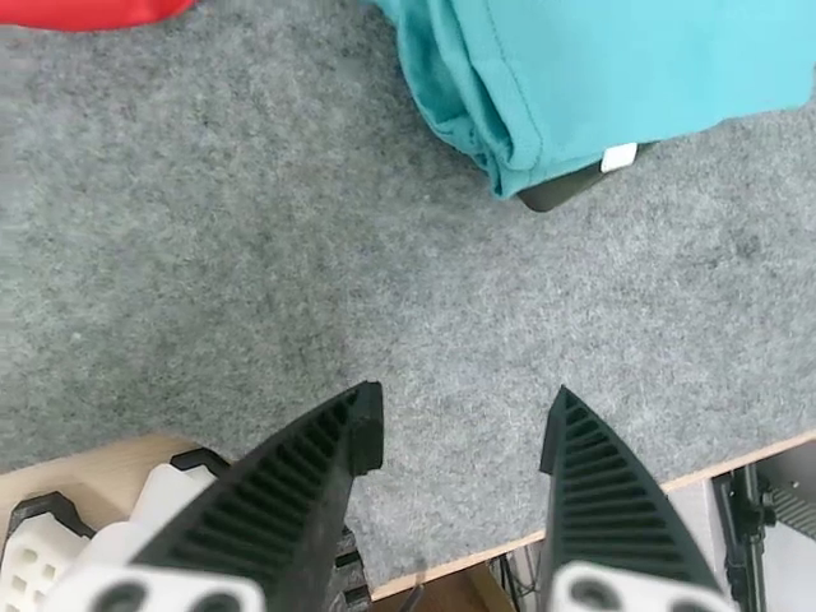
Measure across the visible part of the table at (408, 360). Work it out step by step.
Physical size ≈ 20.7 cm
Edges: (408, 96), (408, 584)
Size in pixels = 584 - 96 = 488 px
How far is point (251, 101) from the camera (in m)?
0.208
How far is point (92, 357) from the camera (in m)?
0.207
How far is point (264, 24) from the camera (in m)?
0.205
